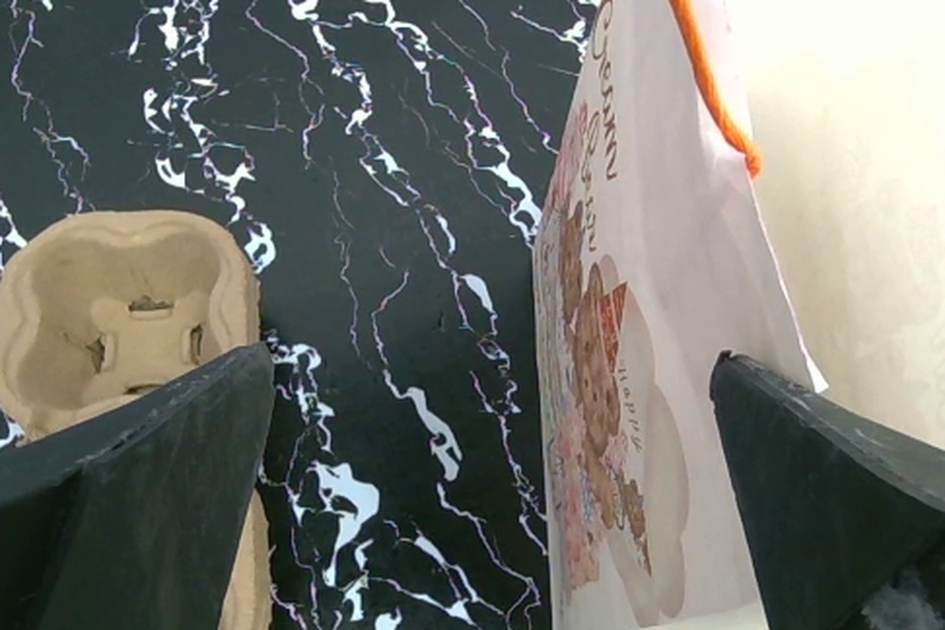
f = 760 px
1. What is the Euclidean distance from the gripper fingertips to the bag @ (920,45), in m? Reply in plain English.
Straight-line range from the fingertips to the bag: 0.198 m.
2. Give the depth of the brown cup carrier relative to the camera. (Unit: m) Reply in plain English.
Looking through the camera, the brown cup carrier is about 0.371 m away.
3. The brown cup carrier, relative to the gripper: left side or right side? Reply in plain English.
The side of the gripper that the brown cup carrier is on is the left.
